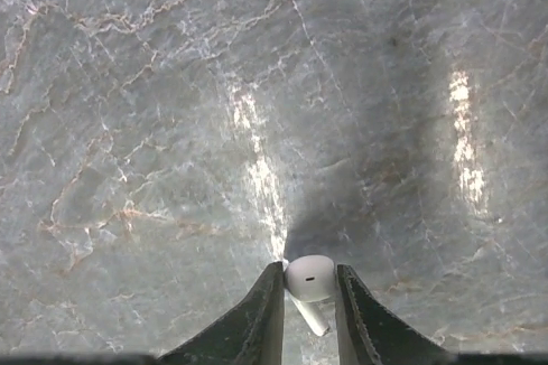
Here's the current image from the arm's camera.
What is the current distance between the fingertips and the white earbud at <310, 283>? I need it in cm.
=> 0.3 cm
